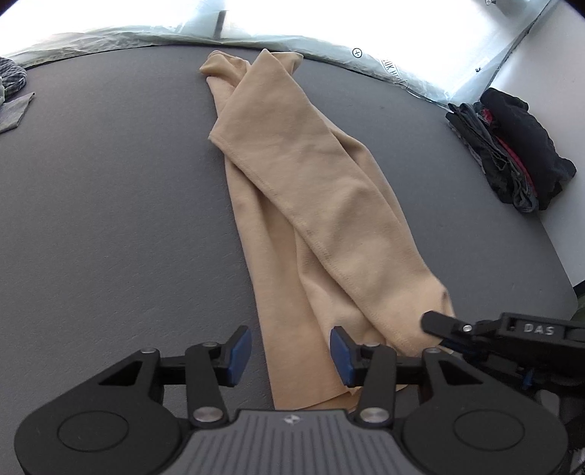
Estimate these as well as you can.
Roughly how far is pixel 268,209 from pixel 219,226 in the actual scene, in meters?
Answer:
0.050 m.
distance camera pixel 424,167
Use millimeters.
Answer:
446 mm.
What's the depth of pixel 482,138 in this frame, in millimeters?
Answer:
570 mm.
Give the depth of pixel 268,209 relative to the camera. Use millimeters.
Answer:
264 mm.
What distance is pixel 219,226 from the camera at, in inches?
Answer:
9.5 in.
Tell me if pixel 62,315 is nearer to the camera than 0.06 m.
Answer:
Nope.
